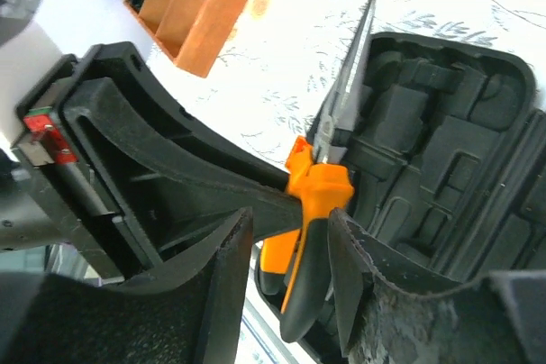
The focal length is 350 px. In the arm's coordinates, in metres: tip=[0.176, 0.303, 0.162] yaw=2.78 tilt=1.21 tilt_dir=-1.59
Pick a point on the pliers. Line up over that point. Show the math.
Pliers: at (319, 180)
Where the gripper would land: (309, 217)
Gap right in the picture ≈ 0.008 m
Gap up in the picture ≈ 0.015 m
Picture right, in the arm's axes = (cos(yaw), sin(yaw)) = (cos(2.78), sin(2.78)) = (-0.935, 0.354)
Picture up, in the arm's axes = (-sin(yaw), cos(yaw)) = (-0.354, -0.935)
Move = gap right × picture right + gap up × picture up = 0.008 × (-0.935, 0.354) + 0.015 × (-0.354, -0.935) = (-0.013, -0.011) m
New position = tip + move = (0.176, 0.303) + (-0.013, -0.011) = (0.163, 0.292) m
Distance to move = √((-0.013)² + (-0.011)²) = 0.017 m
Lined up already (within 0.02 m)? 0.017 < 0.02, so yes
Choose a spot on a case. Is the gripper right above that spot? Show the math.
Case: at (463, 171)
Where the gripper would land: (309, 217)
Gap right in the picture ≈ 0.035 m
Gap up in the picture ≈ 0.036 m
Picture right, in the arm's axes = (cos(yaw), sin(yaw)) = (cos(2.78), sin(2.78)) = (-0.935, 0.354)
Picture up, in the arm's axes = (-sin(yaw), cos(yaw)) = (-0.354, -0.935)
Move = gap right × picture right + gap up × picture up = 0.035 × (-0.935, 0.354) + 0.036 × (-0.354, -0.935) = (-0.045, -0.021) m
New position = tip + move = (0.176, 0.303) + (-0.045, -0.021) = (0.131, 0.282) m
Distance to move = √((-0.045)² + (-0.021)²) = 0.050 m
Lined up (within 0.02 m)? 0.050 ≥ 0.02, so no
